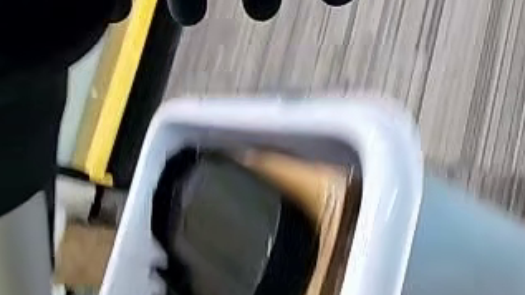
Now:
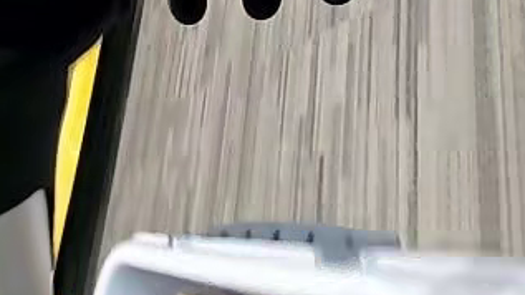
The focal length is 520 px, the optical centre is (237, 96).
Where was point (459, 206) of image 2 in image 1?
[449, 127]
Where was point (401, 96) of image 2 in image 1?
[423, 32]
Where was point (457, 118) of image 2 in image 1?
[464, 55]
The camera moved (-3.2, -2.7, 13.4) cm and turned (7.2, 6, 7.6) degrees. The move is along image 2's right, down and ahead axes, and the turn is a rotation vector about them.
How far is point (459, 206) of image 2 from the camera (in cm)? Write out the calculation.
Match in image 1: (449, 127)
Lens distortion: small
With the camera's turn undone = (449, 127) rotated by (-7.2, -6, -7.6) degrees = (396, 167)
Parallax in x = 396 − 459 = -63 px
Pixels from centre = 396 − 237 = 159 px
Depth = (focal length × move right − pixels from centre × move ahead) / parallax = (520 × (-3.2) − 159 × 13.4) / (-63) = (-1664 − 2130.6) / (-63) = -3794.6 / (-63) = 60.2 cm
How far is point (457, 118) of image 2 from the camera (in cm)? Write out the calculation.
Match in image 1: (464, 55)
Lens distortion: small
With the camera's turn undone = (464, 55) rotated by (-7.2, -6, -7.6) degrees = (398, 96)
Parallax in x = 398 − 457 = -59 px
Pixels from centre = 398 − 237 = 161 px
Depth = (focal length × move right − pixels from centre × move ahead) / parallax = (520 × (-3.2) − 161 × 13.4) / (-59) = (-1664 − 2157.4) / (-59) = -3821.4 / (-59) = 64.8 cm
